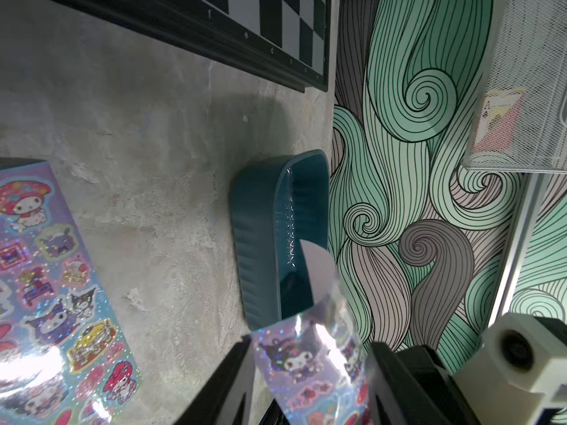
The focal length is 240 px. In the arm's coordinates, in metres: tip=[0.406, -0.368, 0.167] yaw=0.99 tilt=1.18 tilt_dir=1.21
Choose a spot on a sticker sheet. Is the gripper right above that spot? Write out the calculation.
Sticker sheet: pixel (56, 370)
Where the gripper would land: (90, 275)
Gap right in the picture ≈ -0.026 m
Gap up in the picture ≈ -0.047 m
Picture right, in the arm's axes = (cos(yaw), sin(yaw)) = (cos(0.99), sin(0.99)) = (0.549, 0.836)
Picture up, in the arm's axes = (-sin(yaw), cos(yaw)) = (-0.836, 0.549)
Move = gap right × picture right + gap up × picture up = -0.026 × (0.549, 0.836) + (-0.047) × (-0.836, 0.549) = (0.025, -0.048) m
Target = tip + move = (0.406, -0.368) + (0.025, -0.048) = (0.431, -0.416) m
Distance to move = √(0.025² + (-0.048)²) = 0.054 m
Lined up (within 0.02 m)? 0.054 ≥ 0.02, so no
